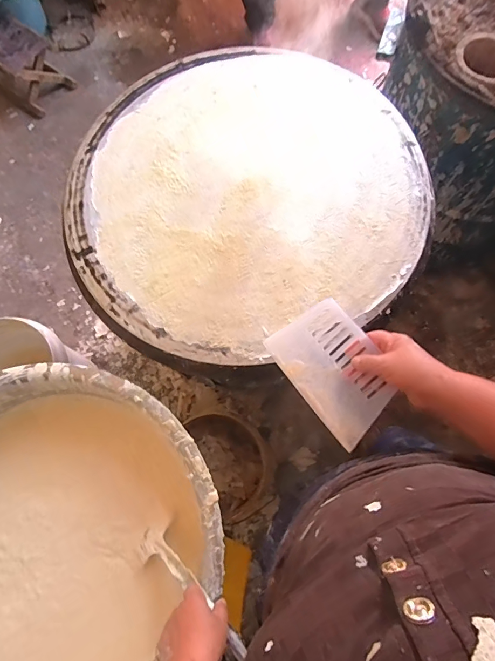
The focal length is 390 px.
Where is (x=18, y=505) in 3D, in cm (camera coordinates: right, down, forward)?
(-39.8, 30.2, 67.9)

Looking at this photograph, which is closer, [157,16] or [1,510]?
[1,510]

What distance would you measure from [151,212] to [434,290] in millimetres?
1073

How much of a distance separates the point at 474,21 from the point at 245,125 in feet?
1.96

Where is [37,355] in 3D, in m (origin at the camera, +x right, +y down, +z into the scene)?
(-0.592, 0.071, 1.104)

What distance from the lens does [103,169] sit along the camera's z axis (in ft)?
2.30

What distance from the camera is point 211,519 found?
57.2 centimetres

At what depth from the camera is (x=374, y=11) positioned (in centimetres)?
171.9

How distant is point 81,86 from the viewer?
5.544ft

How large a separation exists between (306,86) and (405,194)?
28.7 centimetres

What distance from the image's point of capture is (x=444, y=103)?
2.705 feet

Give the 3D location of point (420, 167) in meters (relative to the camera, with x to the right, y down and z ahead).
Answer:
(0.304, -0.286, 0.689)

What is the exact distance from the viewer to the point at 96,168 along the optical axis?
70.4cm

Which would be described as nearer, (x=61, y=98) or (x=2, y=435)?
(x=2, y=435)

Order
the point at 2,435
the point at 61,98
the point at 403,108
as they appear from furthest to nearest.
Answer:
the point at 61,98 → the point at 403,108 → the point at 2,435

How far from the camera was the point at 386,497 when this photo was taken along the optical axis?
311 mm

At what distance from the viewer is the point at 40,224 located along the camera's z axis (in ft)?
4.93

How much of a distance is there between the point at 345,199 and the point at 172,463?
55.1 cm

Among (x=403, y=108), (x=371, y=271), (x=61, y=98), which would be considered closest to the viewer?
(x=371, y=271)

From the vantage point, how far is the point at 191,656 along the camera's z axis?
16.18 inches

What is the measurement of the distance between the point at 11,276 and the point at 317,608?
5.082ft

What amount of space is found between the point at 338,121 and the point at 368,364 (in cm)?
48.8

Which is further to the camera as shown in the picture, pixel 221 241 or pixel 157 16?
pixel 157 16
